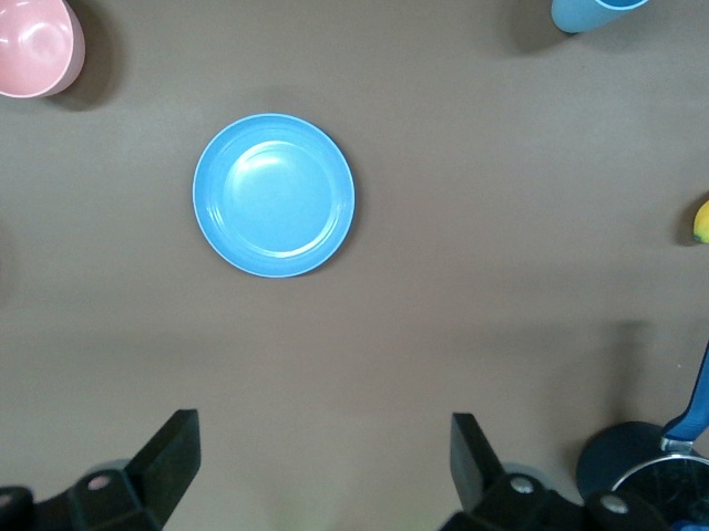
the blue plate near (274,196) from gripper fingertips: 419 mm
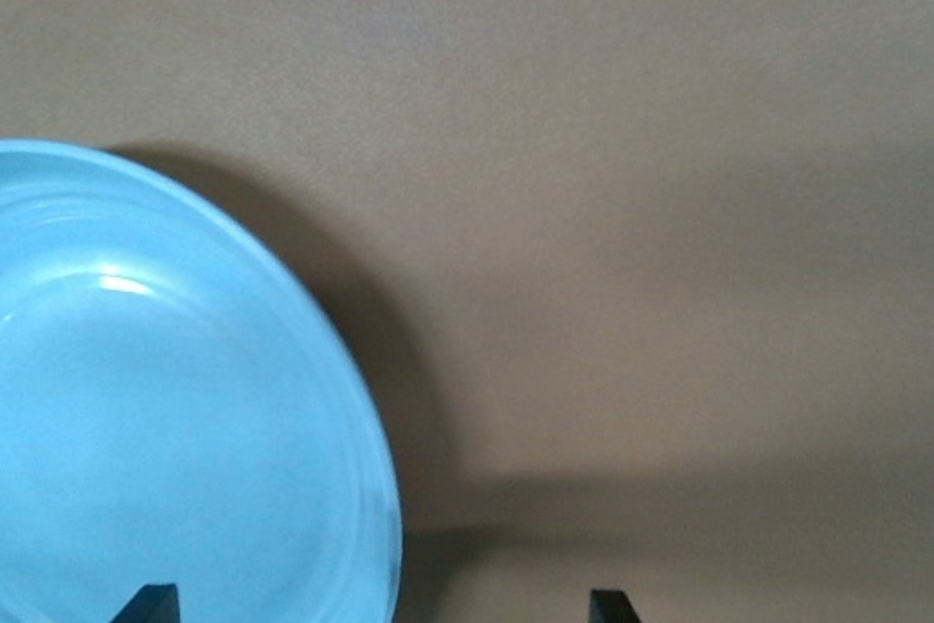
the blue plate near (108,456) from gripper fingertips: 111 mm
